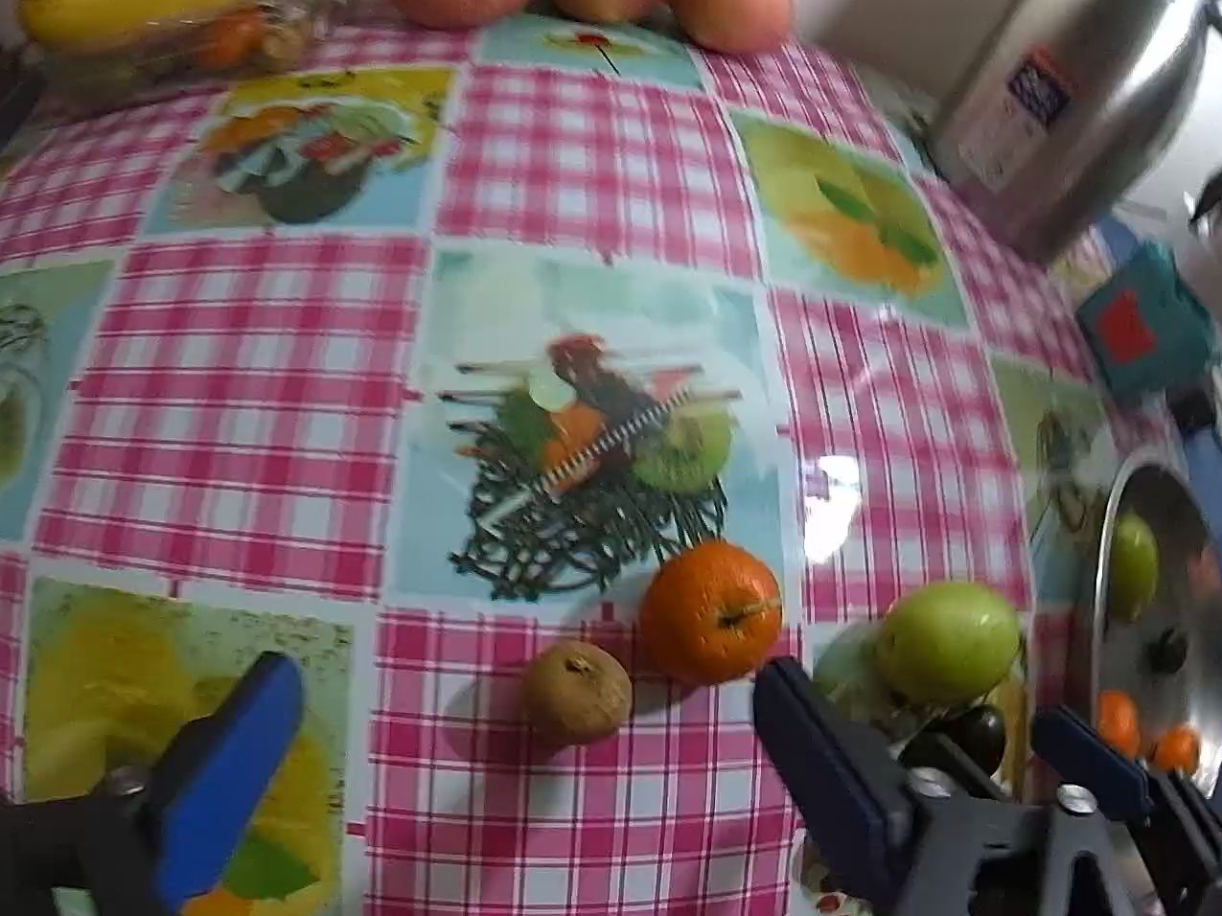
How wide must the gripper open to fit around the brown fruit located at <574, 686>? Answer in cm. Return JSON.
Answer: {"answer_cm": 2.6}
How far is the larger orange located at <707, 621> from where the picture was taken? Answer in cm. Return JSON.
Answer: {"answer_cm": 13.1}
What distance separates the brown fruit located at <574, 686> from the camera? Answer in cm. Return JSON.
Answer: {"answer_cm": 12.9}
